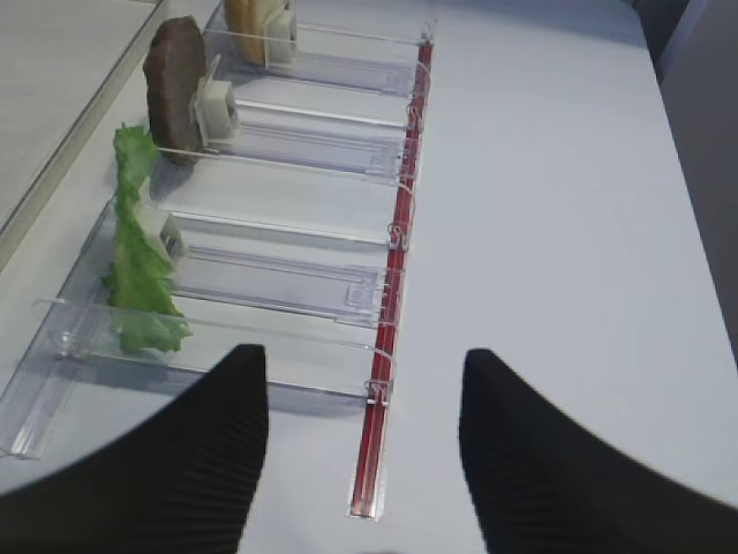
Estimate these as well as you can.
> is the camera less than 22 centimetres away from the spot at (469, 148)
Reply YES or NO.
NO.
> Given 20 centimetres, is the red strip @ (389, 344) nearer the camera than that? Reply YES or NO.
NO.
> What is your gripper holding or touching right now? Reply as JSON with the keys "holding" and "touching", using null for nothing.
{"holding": null, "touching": null}
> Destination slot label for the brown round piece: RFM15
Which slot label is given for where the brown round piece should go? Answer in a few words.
RFM15
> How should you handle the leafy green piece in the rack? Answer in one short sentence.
Grip it gently so the thin leaf doesn't tear or get crushed.
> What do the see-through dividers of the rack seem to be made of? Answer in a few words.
Clear plastic
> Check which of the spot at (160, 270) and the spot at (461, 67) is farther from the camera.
The spot at (461, 67).
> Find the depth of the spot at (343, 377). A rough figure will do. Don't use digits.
Thirty-one centimetres.
